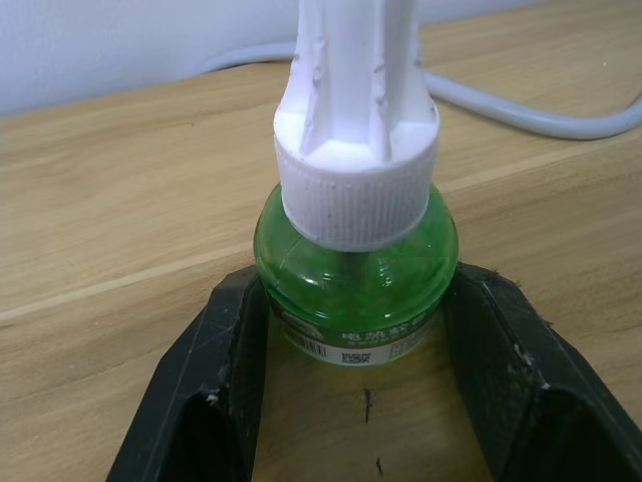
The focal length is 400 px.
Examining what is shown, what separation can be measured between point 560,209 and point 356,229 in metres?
0.087

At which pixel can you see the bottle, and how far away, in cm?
(353, 272), 7.2 cm

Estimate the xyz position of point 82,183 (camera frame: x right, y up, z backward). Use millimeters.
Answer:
(-81, 18, -136)

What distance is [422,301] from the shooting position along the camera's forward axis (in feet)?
0.249

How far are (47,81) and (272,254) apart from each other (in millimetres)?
158

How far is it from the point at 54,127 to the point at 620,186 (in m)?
0.205

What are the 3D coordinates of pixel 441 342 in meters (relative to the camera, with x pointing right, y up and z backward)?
(0.028, -0.024, -0.087)

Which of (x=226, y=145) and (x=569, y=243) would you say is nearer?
(x=569, y=243)

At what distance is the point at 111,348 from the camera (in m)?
0.098

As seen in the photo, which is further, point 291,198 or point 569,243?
point 569,243

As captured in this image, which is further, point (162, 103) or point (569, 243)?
point (162, 103)

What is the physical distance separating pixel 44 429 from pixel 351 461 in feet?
0.221

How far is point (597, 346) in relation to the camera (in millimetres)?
90

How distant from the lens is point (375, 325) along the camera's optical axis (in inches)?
2.88

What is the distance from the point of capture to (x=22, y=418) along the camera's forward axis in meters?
0.088

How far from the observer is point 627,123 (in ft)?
0.440

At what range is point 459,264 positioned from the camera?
0.086 metres

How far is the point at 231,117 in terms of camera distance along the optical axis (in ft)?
0.512
